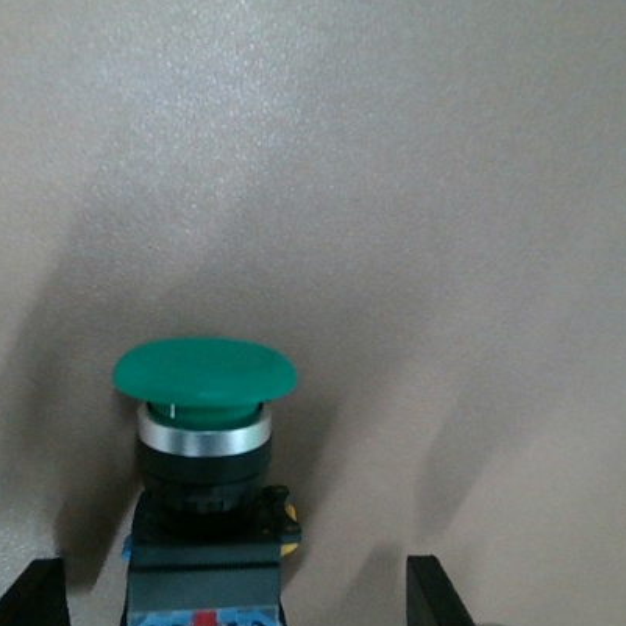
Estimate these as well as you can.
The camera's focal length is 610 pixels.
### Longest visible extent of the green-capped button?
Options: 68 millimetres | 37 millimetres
37 millimetres

